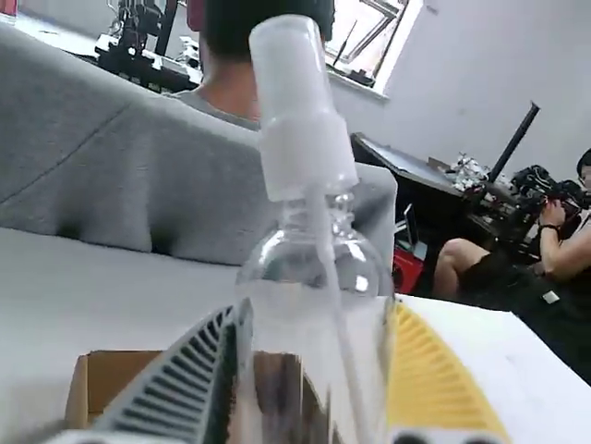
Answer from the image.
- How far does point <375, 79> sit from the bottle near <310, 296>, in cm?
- 288.7 cm.
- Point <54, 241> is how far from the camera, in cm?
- 43.0 cm.
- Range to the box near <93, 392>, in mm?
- 282 mm.
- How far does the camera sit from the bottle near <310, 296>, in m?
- 0.098 m.
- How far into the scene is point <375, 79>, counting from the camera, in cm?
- 276.5 cm.
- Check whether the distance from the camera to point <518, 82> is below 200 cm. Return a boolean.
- False
